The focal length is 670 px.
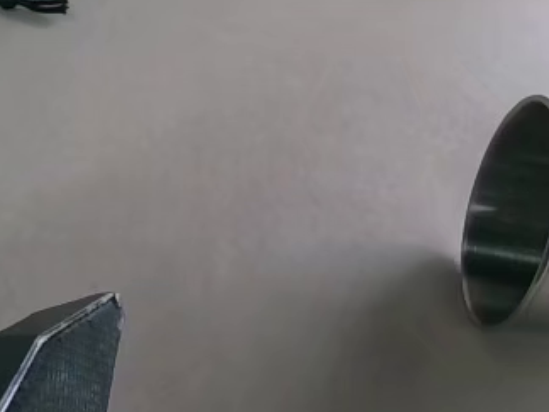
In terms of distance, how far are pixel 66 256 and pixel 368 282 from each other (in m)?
0.084

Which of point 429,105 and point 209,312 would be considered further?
point 429,105

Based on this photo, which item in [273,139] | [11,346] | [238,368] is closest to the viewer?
[11,346]

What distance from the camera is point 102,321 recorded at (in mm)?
95

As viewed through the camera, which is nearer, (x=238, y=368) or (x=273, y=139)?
(x=238, y=368)

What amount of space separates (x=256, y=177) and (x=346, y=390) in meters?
0.078

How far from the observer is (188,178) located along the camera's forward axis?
209mm

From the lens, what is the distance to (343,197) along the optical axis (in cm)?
20.9

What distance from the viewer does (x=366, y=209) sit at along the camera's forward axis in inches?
8.12

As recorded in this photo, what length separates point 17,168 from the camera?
0.207 meters

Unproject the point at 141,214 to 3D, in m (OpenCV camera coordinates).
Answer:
(-0.039, 0.003, 0.197)

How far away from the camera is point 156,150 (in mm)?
218

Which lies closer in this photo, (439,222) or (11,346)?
(11,346)

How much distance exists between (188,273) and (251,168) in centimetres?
4.7

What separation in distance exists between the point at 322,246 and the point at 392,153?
5.0 centimetres

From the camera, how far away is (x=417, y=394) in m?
0.161

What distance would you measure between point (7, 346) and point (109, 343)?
0.023 metres

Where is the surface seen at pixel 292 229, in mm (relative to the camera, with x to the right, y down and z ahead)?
(5, 7, 197)

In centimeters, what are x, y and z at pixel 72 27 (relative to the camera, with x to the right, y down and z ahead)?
(-7.8, -6.9, 26.4)

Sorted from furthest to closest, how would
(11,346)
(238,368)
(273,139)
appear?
(273,139) > (238,368) > (11,346)

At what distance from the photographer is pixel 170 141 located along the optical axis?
0.221 metres

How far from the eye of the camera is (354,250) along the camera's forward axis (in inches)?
7.63
